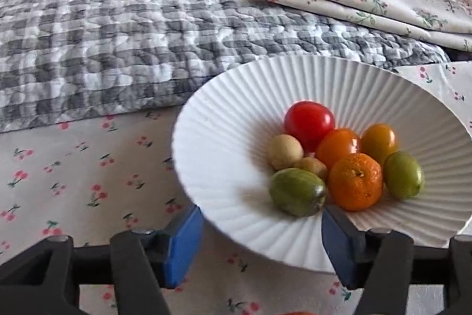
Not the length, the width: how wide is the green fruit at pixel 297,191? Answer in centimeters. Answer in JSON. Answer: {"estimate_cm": 3.4}
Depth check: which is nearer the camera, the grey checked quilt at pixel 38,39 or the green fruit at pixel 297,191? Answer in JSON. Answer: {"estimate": "green fruit"}
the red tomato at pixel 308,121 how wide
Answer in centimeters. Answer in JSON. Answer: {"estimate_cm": 3.4}
